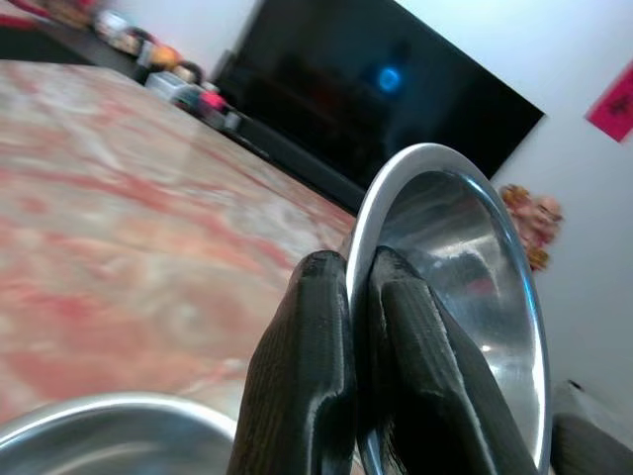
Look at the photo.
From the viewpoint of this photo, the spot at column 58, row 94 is 48.1 cm away.
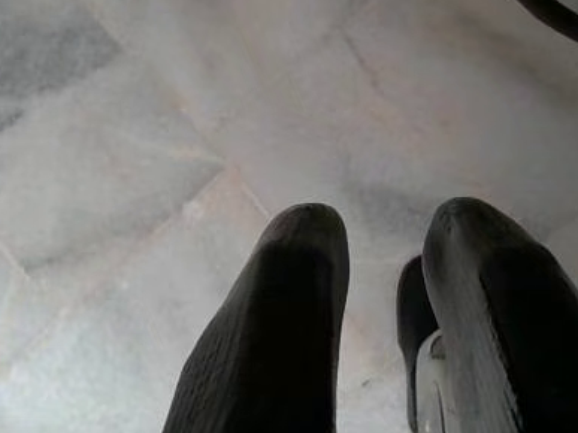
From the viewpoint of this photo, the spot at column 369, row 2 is 65.3 cm away.
